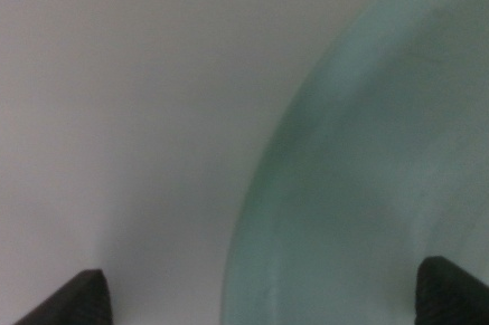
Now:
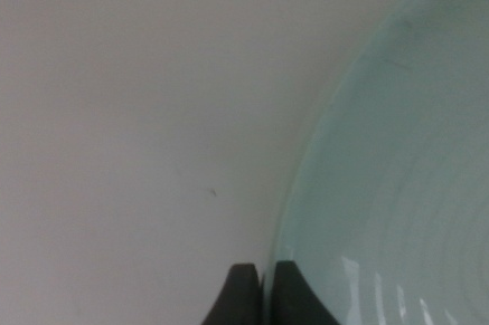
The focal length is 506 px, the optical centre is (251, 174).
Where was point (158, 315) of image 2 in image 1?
out of view
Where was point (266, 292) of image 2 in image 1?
on the gripper
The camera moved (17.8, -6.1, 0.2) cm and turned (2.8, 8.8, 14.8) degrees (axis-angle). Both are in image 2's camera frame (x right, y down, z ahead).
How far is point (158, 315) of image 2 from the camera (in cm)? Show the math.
In image 1: out of view, so can't triangulate
Estimated depth ≈ 15.5 cm
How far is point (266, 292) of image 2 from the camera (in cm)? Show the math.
In image 1: it moves with the camera, so can't triangulate
Estimated depth ≈ 12.8 cm
